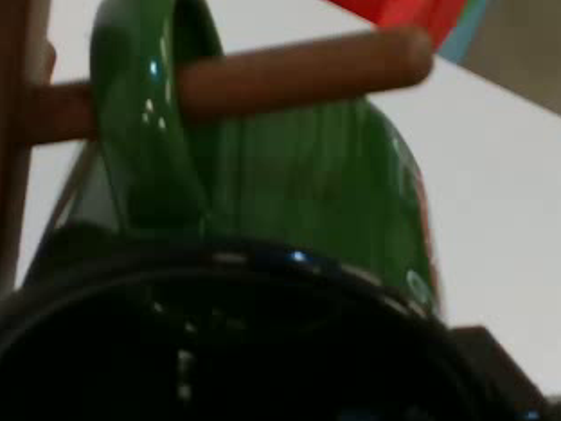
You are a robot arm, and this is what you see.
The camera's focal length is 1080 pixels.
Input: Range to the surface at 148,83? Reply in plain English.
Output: Maybe 14 centimetres.
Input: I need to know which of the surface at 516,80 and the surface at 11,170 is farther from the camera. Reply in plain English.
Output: The more distant is the surface at 516,80.
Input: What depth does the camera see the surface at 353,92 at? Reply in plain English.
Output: About 15 centimetres.
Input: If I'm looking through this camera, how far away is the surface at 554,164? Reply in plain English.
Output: I'd estimate 62 centimetres.
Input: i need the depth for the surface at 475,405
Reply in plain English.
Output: That's 15 centimetres.
